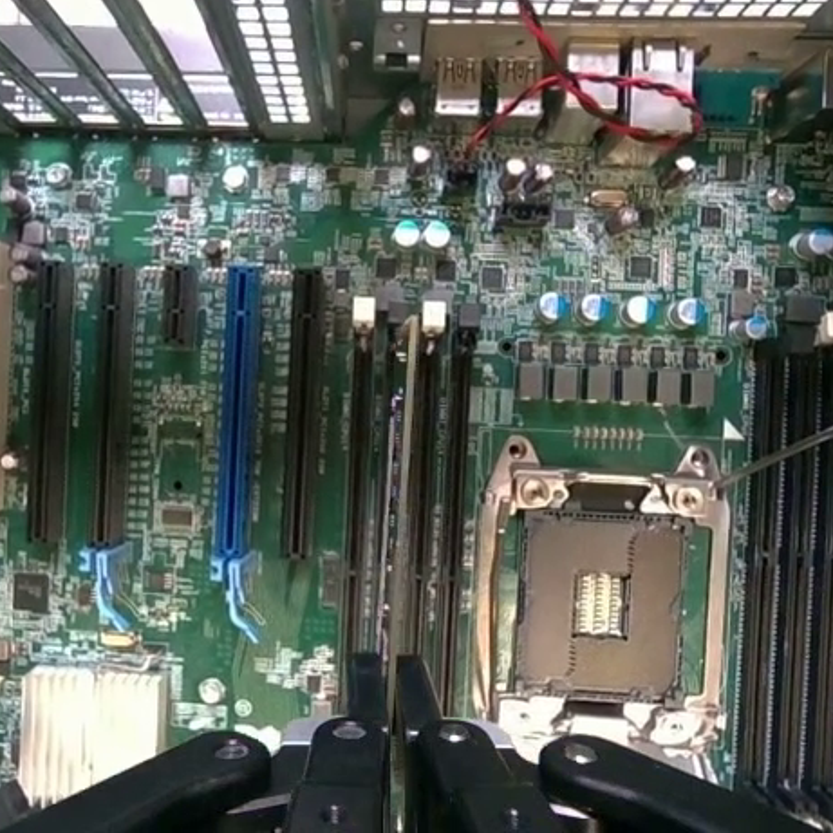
Prompt: If the gripper drifted off the empty CPU socket and ended up over the ram, which way did it drift, left or right? Return JSON.
Response: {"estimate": "left"}

Prompt: From the camera's view, which side of the empty CPU socket should you push, right or left, to slide it toward the ram? Return JSON.
Response: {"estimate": "right"}

Prompt: Which way, right or left, should you tell someone standing in front of the camera and facing it to turn so the motherboard at (x=185, y=456) is straight ahead? Return JSON.
Response: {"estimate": "right"}

